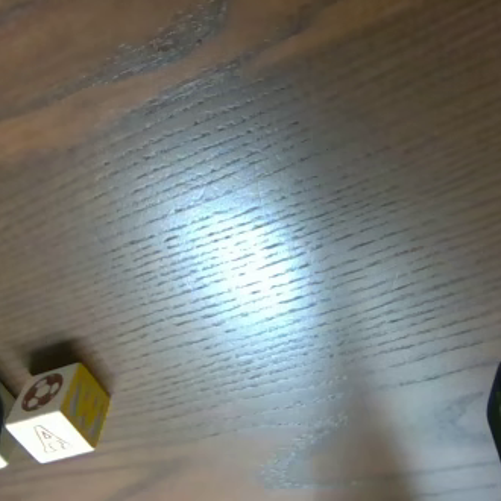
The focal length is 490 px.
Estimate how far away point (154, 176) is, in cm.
18.7
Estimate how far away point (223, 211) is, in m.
0.193
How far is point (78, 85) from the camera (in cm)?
17.2
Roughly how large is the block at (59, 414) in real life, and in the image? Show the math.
True span ≈ 4.3 cm
Edges: (32, 382), (90, 450)
Span in the image = √((90 - 32)² + (450 - 382)²) = 89 px
